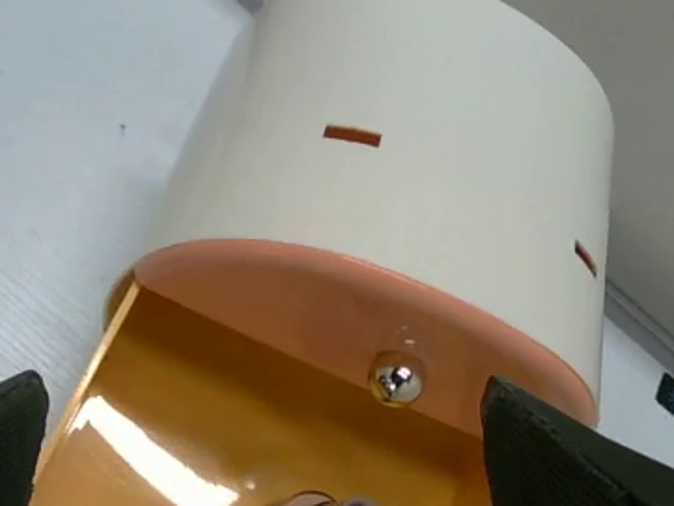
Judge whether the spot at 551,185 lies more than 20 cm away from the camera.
Yep.
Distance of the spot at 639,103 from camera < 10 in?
Nope.
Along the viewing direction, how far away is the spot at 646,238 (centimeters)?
Approx. 64.2 cm.
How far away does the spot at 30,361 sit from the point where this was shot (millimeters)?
Approx. 431 mm.
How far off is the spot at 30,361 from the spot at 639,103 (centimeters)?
Approx. 46.6 cm.
